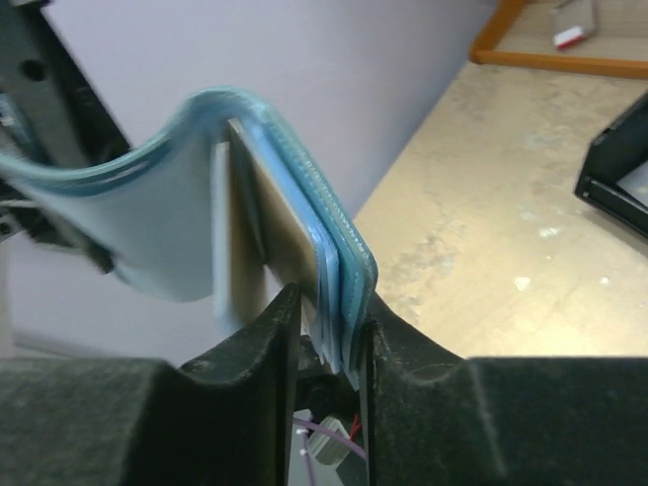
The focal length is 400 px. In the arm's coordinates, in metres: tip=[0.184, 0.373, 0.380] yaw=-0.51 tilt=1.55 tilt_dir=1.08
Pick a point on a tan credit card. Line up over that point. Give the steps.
Tan credit card: pixel (271, 219)
Going straight down, the gripper lands at: (327, 290)
Offset right in the image ≈ 0.007 m (as if seen from straight overhead; perspective puts the point's pixel left of the landing spot)
Offset up in the image ≈ 0.011 m
Image right, in the arm's axes = (cos(yaw), sin(yaw)) = (cos(-0.51), sin(-0.51)) = (0.873, -0.488)
Image up, in the arm's axes = (-sin(yaw), cos(yaw)) = (0.488, 0.873)
Move = offset right × image right + offset up × image up = 0.007 × (0.873, -0.488) + 0.011 × (0.488, 0.873) = (0.011, 0.006) m
New position = tip + move = (0.184, 0.373) + (0.011, 0.006) = (0.195, 0.379) m
Distance to move = √(0.011² + 0.006²) = 0.013 m
Already lined up (within 0.02 m)? 0.013 < 0.02, so yes
